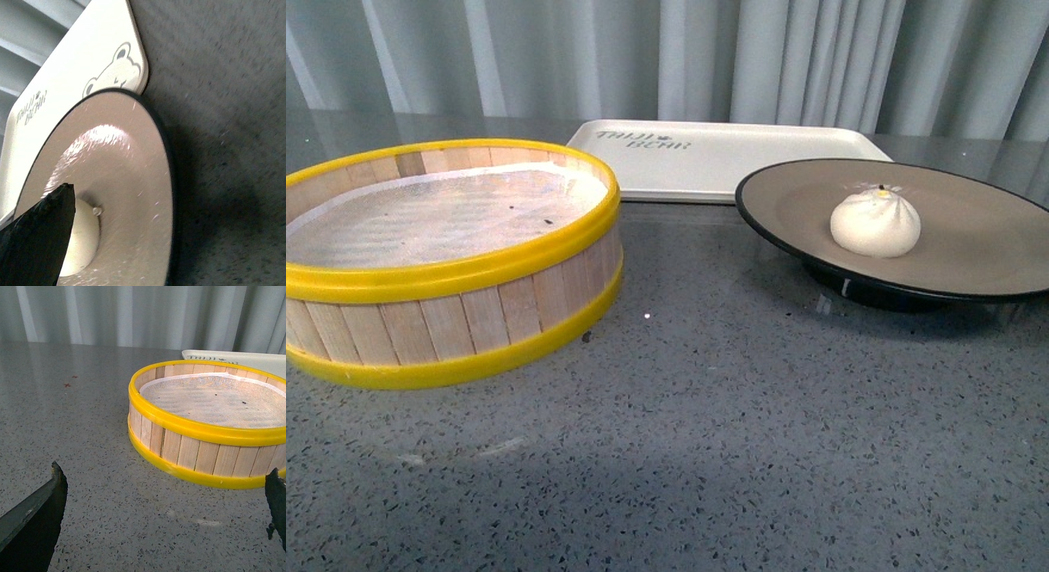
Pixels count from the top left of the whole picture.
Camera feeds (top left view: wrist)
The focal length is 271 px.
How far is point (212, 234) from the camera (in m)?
0.164
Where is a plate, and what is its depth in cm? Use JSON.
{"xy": [121, 169], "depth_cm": 21.4}
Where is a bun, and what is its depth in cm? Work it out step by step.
Position in the image: (82, 243)
Opposite edges: (76, 273), (90, 205)
Apparent size = sqrt((90 - 76)^2 + (273 - 205)^2) = 69 px
Physical size ≈ 5.0 cm
Distance = focal length * physical size / apparent size = 271 * 5.0 / 69 = 19.6 cm
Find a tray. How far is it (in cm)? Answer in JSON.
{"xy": [74, 93], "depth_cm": 38.2}
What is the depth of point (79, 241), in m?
0.194
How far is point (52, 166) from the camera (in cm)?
27.5
